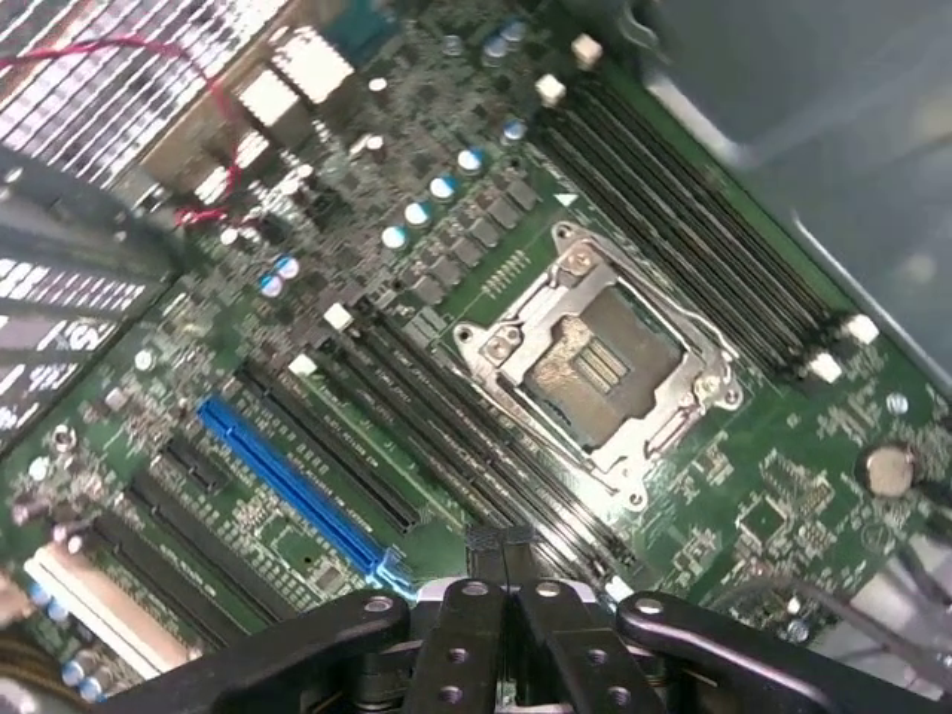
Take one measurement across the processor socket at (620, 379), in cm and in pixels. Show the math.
Real size ≈ 8.3 cm
Endpoints: (526, 292), (682, 436)
Apparent size = sqrt((682 - 526)^2 + (436 - 292)^2) = 212 px
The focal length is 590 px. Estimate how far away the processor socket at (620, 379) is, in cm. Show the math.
Distance from the camera = focal length * real size / apparent size = 590 * 8.3 / 212 = 23.1 cm
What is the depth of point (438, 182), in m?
0.220
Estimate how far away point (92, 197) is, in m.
0.184
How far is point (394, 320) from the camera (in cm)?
22.9
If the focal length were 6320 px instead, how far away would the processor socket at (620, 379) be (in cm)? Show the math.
Distance from the camera = focal length * real size / apparent size = 6320 * 8.3 / 212 = 247.4 cm
